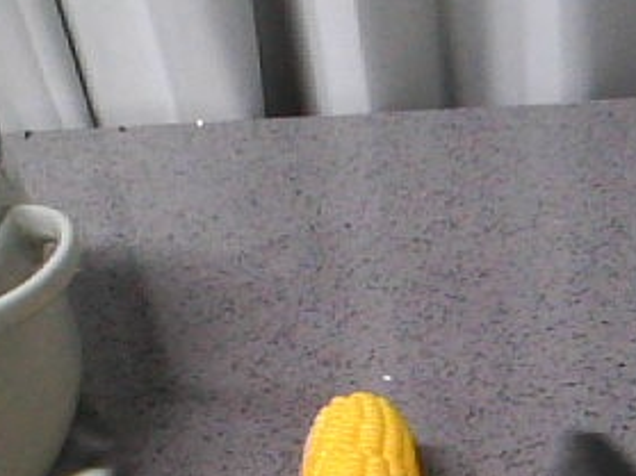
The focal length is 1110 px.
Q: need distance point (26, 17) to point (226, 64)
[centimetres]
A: about 12.7 centimetres
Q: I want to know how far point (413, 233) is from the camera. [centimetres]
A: about 57.6 centimetres
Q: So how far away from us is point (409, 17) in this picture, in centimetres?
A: about 67.5 centimetres
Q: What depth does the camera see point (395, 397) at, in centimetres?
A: about 47.4 centimetres
